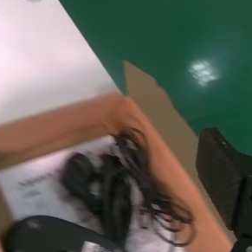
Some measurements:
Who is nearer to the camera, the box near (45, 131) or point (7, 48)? the box near (45, 131)
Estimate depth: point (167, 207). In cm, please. 40.3 cm
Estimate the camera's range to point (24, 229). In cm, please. 29.6 cm
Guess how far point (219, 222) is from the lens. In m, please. 0.375 m
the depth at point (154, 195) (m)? 0.406 m
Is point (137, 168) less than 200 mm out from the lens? no
